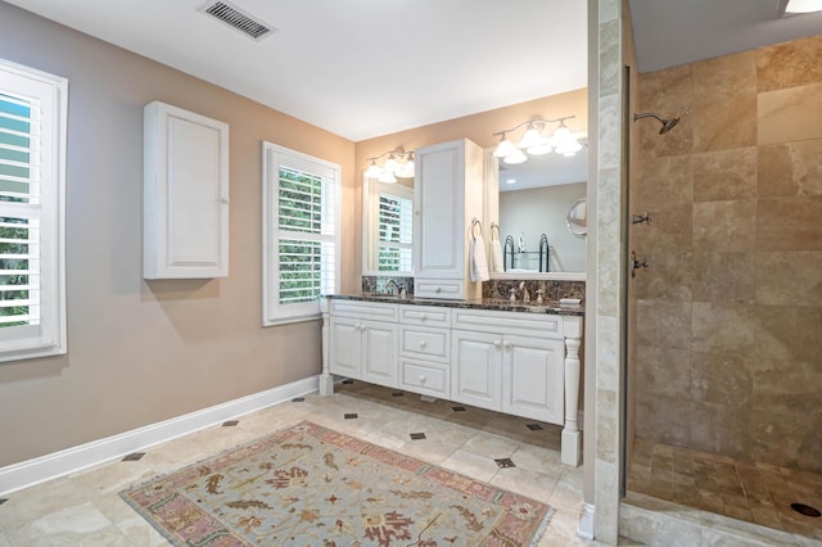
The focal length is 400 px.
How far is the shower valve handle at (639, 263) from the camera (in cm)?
212.7
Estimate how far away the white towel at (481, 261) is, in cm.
312.1
